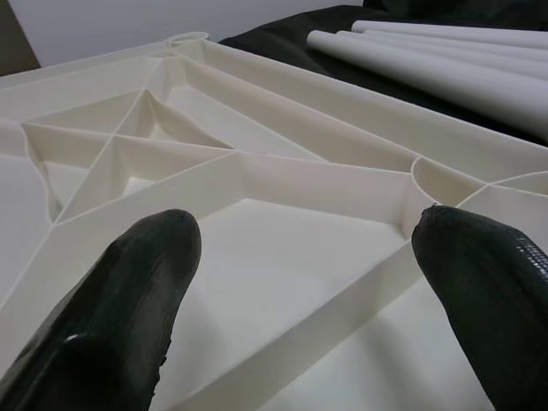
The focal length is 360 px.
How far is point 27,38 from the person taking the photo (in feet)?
1.496

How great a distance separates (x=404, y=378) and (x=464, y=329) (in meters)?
0.055

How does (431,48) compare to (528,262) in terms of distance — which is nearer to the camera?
(528,262)

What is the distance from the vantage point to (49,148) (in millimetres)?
266

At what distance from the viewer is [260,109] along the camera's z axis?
296 mm

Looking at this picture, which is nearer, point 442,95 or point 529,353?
point 529,353

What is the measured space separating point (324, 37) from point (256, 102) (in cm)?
19.9

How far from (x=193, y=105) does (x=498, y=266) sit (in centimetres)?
31.8

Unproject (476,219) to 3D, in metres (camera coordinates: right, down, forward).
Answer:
(0.046, 0.003, 0.079)

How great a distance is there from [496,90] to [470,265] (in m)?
0.228

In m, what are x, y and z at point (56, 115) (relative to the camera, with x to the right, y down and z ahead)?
(-0.170, -0.071, 0.279)

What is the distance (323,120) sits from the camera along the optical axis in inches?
9.57

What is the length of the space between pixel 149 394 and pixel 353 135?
7.43 inches

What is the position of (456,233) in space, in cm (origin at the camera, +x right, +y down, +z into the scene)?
(4.2, 0.6, 8.1)

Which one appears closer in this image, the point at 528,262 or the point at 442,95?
the point at 528,262

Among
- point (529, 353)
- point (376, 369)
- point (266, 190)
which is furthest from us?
point (266, 190)

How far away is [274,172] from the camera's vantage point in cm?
21.4

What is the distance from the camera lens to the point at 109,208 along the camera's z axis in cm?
18.4

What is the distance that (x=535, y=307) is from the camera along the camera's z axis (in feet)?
0.192

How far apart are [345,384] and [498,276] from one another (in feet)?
0.255

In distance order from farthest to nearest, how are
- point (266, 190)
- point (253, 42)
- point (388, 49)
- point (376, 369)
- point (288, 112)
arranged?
point (253, 42) → point (388, 49) → point (288, 112) → point (266, 190) → point (376, 369)

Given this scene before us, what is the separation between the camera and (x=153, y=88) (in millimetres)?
340

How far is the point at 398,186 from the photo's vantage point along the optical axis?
18.1cm
